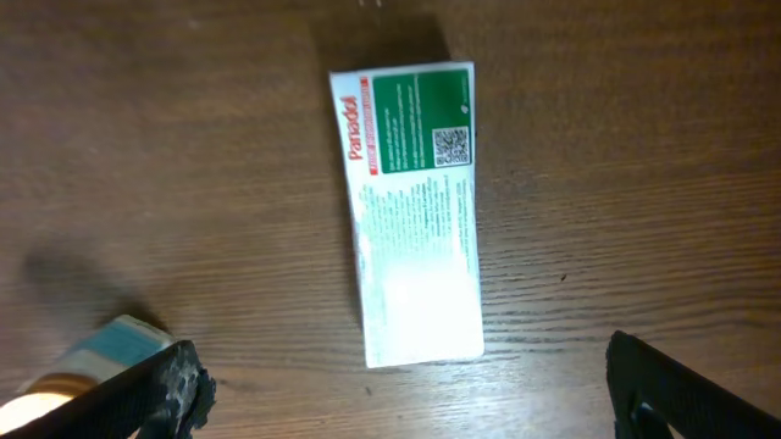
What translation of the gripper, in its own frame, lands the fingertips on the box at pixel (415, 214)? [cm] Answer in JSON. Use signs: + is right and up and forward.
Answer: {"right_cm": 1.1, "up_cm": 0.9, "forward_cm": 6.7}
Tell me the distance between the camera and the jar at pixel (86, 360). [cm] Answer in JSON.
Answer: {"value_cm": 15.4}
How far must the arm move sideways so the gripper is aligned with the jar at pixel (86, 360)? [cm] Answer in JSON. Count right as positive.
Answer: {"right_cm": -11.8}
